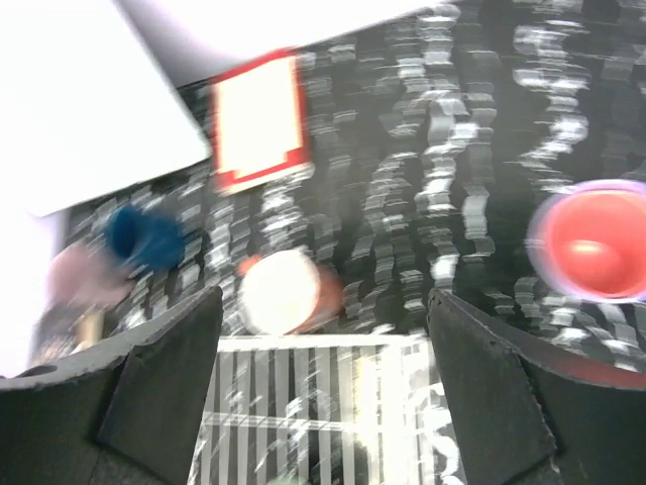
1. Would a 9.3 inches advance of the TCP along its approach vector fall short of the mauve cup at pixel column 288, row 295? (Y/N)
N.
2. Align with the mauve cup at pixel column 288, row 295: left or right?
Left.
